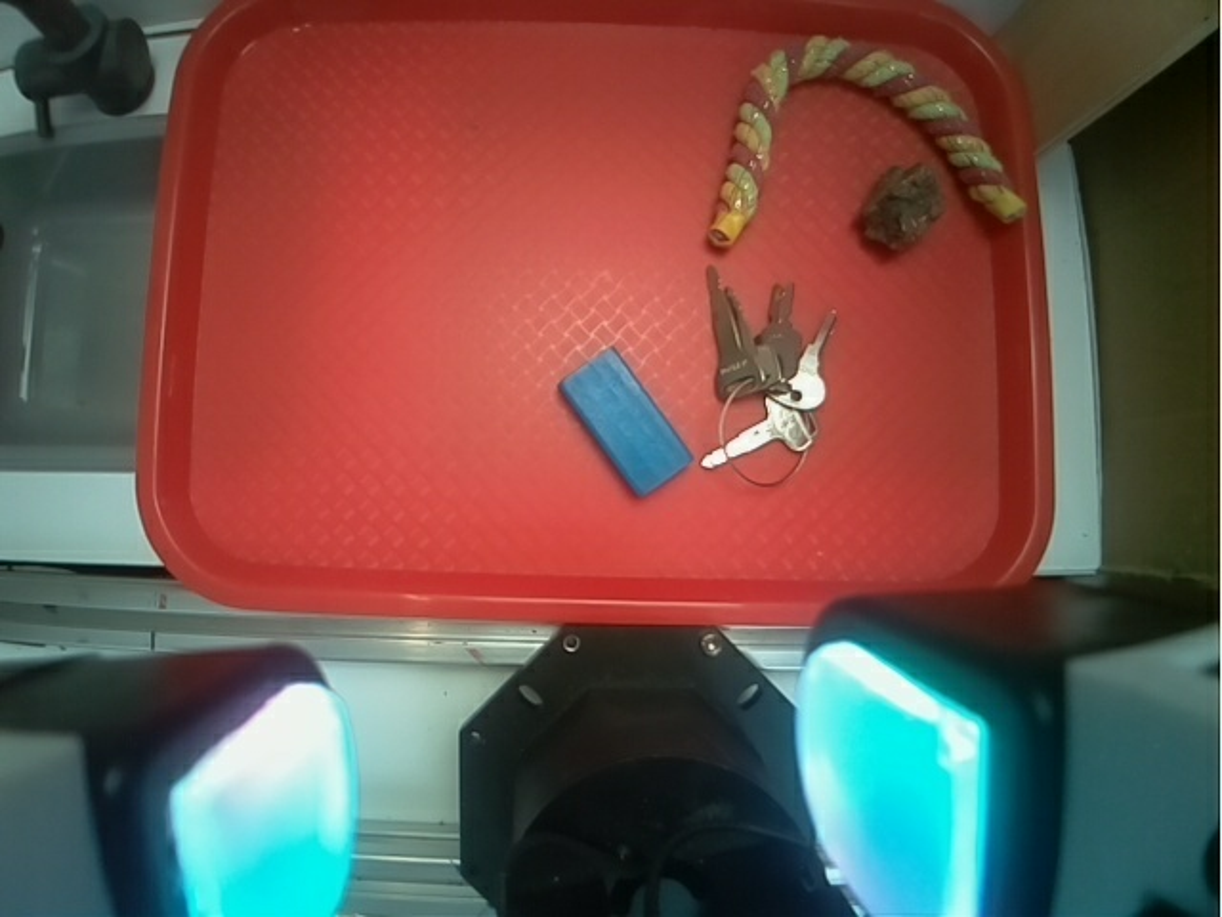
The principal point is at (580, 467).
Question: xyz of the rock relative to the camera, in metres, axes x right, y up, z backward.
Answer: (0.144, 0.116, -0.273)

